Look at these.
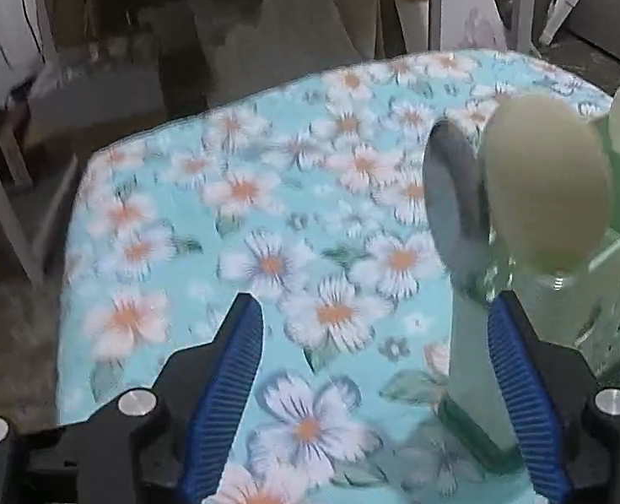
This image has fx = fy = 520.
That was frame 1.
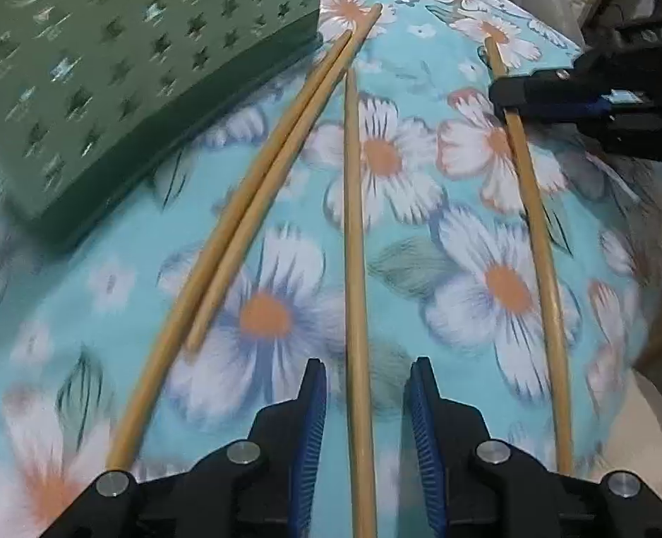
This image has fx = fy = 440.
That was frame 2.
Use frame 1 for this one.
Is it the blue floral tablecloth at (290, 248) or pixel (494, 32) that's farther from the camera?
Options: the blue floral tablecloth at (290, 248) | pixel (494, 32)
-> pixel (494, 32)
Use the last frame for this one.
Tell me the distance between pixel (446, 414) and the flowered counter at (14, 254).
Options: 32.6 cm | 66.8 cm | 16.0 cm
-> 16.0 cm
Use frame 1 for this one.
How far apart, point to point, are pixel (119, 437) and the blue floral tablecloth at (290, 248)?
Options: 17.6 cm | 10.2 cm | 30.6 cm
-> 30.6 cm
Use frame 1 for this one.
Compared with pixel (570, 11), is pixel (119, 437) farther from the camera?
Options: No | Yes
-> No
